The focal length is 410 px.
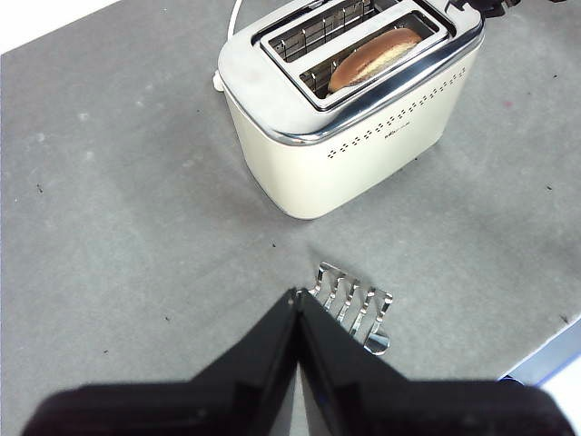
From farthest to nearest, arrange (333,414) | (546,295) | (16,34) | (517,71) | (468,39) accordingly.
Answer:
(16,34) > (517,71) > (546,295) > (468,39) > (333,414)

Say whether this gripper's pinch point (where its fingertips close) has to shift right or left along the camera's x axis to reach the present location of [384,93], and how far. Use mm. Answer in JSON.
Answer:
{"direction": "right", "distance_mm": 75}

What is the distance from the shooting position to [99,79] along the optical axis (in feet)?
2.072

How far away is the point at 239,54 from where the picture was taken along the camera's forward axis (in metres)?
0.386

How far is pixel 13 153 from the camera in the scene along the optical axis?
0.581 meters

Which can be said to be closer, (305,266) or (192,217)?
(305,266)

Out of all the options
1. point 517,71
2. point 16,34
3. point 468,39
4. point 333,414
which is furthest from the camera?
point 16,34

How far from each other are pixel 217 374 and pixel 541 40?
28.47 inches

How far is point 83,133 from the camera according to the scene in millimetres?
589

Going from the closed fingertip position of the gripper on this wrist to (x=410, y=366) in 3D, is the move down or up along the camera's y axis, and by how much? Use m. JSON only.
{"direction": "down", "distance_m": 0.127}

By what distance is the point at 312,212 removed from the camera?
48.0 centimetres

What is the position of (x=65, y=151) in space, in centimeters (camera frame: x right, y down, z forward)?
(-32.3, -9.4, 57.8)

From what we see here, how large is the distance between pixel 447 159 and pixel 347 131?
23.4 centimetres

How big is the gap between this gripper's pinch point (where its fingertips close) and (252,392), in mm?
56

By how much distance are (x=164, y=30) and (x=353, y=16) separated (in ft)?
1.204

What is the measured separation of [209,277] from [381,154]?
244 mm

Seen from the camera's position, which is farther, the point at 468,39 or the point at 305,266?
the point at 305,266

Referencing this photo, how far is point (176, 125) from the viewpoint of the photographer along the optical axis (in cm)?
58.7

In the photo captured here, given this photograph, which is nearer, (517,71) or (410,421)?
(410,421)

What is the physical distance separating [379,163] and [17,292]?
0.453m

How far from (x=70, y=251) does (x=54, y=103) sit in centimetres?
24.9

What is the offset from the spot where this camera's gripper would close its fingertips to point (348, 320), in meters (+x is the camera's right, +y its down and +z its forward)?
(0.056, 0.084, 0.339)

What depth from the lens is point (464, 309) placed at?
46.0cm

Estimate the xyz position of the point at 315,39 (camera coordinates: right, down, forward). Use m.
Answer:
(0.019, -0.188, 0.434)

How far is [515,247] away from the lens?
487mm

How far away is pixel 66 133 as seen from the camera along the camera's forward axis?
0.590 m

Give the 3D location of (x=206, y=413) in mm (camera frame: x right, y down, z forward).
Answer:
(-11, 25, 52)
